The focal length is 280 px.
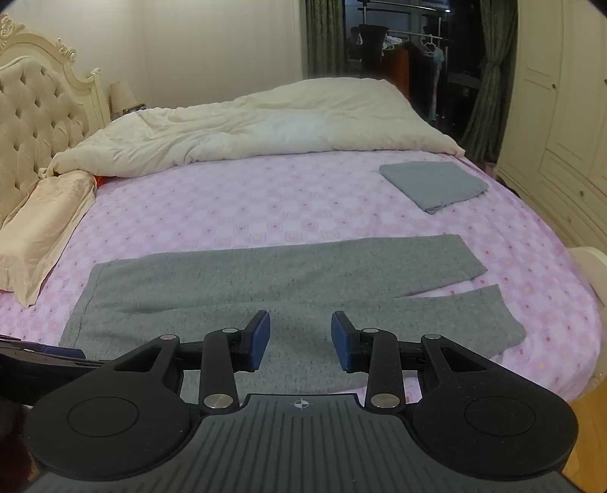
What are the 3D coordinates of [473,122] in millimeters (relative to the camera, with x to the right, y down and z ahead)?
(1502, -1179, 1922)

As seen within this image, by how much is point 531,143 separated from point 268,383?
2012 millimetres

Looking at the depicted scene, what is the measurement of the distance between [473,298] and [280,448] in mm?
468

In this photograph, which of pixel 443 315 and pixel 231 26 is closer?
pixel 443 315

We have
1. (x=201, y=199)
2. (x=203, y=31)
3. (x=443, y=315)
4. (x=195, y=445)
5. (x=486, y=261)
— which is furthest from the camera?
(x=203, y=31)

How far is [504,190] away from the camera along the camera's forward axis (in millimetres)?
699

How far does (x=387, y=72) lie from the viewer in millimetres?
1659

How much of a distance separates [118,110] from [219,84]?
2.701 ft

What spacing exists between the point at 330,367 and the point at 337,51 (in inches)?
90.03

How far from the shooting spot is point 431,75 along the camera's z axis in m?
1.514

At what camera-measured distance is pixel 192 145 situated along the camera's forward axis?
0.924 m

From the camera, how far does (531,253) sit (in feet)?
1.619

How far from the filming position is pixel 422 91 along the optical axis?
5.484 ft

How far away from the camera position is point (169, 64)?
1.708 m

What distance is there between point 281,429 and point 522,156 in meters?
2.139

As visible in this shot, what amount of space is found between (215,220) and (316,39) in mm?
1963

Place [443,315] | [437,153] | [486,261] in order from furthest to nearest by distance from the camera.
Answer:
1. [437,153]
2. [486,261]
3. [443,315]

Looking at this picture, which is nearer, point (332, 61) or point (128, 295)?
point (128, 295)

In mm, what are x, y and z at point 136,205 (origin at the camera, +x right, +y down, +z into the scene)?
(-497, -156, 741)

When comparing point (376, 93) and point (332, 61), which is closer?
point (376, 93)

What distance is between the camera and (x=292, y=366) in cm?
36.4

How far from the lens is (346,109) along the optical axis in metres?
1.073

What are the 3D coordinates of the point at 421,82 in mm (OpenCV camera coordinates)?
(863, -1256, 1609)
